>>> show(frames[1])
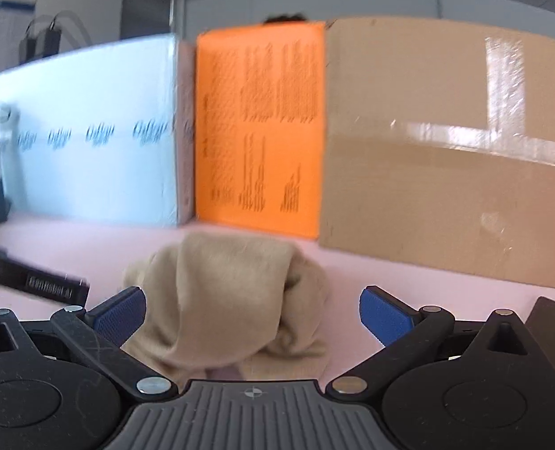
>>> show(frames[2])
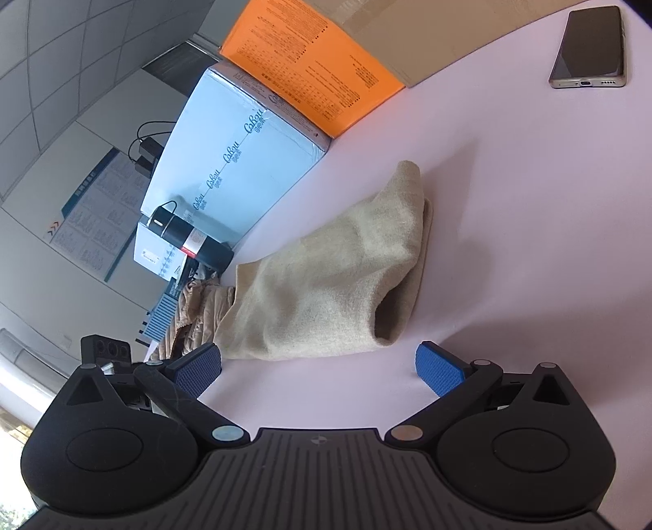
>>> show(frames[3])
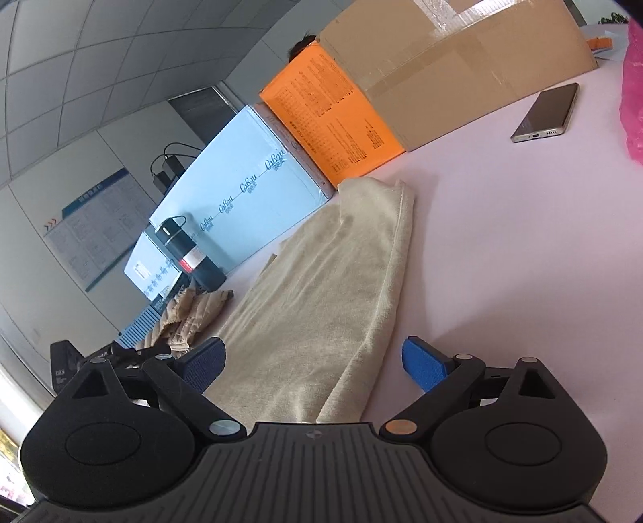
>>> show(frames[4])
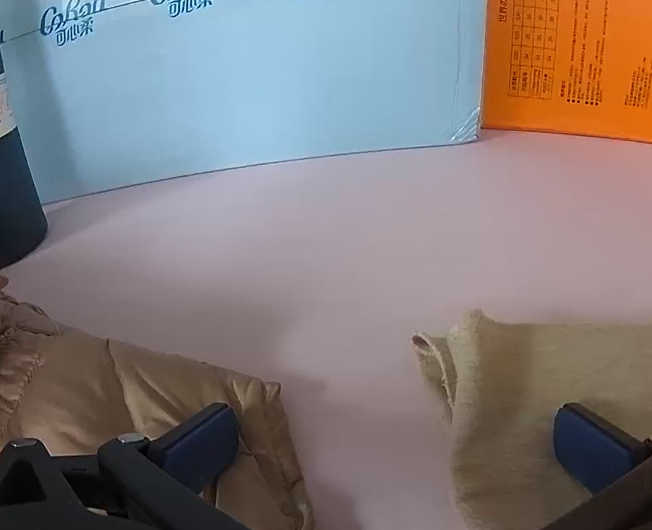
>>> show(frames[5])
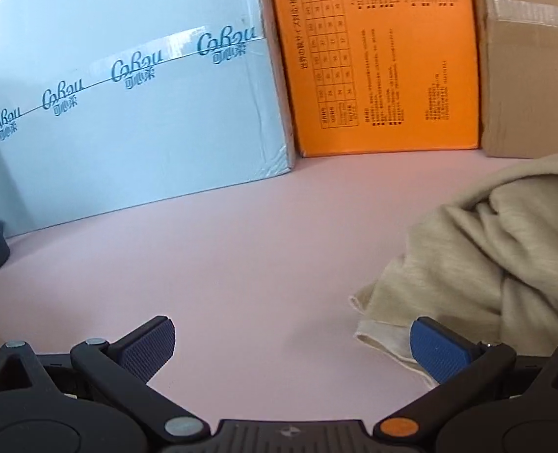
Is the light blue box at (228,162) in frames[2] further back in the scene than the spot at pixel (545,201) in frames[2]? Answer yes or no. yes
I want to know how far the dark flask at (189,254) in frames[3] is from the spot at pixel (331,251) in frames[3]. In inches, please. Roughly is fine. 19
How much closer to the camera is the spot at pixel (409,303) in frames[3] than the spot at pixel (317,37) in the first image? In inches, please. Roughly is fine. 7
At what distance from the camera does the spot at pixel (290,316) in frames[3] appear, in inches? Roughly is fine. 12
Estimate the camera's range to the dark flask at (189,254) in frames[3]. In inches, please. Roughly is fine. 28
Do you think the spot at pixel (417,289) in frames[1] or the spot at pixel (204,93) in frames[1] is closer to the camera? spot at pixel (417,289) in frames[1]
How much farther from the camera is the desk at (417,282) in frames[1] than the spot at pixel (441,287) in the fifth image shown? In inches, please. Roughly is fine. 7
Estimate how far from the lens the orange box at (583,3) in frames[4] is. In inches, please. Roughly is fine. 13
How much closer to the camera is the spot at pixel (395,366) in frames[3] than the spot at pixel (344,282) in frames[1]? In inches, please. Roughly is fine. 7
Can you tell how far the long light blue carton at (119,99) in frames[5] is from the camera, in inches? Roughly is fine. 13
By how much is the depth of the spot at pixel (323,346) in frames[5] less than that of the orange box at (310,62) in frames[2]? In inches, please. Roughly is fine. 10
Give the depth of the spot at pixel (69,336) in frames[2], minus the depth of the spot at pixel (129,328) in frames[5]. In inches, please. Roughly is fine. 63
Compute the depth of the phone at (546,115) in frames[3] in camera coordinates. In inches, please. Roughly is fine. 9
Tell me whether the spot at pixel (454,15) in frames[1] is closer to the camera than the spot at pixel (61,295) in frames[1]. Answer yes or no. no
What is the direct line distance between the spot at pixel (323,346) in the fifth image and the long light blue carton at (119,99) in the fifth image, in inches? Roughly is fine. 12
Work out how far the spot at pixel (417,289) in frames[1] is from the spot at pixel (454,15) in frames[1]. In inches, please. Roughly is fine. 158
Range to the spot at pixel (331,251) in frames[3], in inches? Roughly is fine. 14
